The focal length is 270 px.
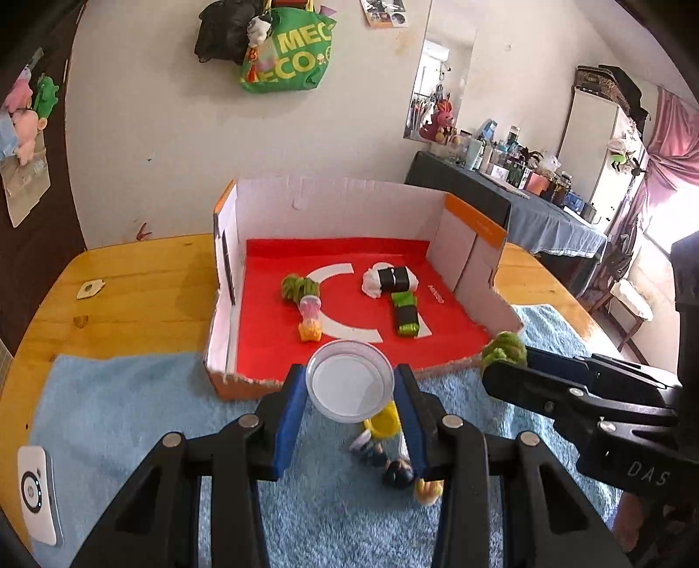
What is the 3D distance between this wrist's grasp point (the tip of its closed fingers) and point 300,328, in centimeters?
11.5

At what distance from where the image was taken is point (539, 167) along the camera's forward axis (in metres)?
1.183

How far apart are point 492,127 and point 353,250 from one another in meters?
1.431

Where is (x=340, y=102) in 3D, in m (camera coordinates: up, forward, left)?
(0.889, 0.947, 0.046)

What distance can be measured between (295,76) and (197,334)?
3.300 feet

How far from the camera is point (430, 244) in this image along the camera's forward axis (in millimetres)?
374

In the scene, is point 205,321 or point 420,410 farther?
point 205,321

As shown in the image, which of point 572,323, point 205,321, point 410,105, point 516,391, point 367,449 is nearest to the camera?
point 516,391

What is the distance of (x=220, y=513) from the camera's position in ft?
0.134

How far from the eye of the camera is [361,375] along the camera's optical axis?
0.418 feet

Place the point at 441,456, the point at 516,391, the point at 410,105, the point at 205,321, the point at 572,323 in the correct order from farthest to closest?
the point at 410,105 > the point at 572,323 > the point at 205,321 > the point at 516,391 > the point at 441,456

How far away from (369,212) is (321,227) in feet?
0.214

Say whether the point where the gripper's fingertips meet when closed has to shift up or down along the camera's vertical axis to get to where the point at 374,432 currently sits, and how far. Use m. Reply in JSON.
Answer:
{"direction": "down", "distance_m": 0.058}

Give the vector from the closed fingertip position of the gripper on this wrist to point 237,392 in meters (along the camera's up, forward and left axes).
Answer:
(-0.030, 0.044, 0.081)

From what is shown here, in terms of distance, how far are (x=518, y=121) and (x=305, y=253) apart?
5.567ft

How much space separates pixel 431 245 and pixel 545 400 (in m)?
0.318

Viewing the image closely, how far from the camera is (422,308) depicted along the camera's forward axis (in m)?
0.299

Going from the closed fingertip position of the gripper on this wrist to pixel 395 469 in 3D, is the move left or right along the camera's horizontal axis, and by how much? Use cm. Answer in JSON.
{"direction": "right", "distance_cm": 3.0}

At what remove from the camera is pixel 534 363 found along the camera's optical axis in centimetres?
12.6

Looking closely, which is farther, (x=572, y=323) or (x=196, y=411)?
(x=572, y=323)

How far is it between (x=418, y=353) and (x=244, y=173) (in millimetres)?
1166

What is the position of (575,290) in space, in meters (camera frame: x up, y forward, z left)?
(0.086, 1.314, -1.495)

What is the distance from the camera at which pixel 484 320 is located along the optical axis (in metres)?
0.278

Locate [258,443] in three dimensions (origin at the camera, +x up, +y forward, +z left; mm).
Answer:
(-43, 71, 28)

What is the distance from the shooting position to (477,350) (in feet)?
0.810

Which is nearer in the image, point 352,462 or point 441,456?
point 441,456

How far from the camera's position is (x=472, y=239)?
0.953 ft
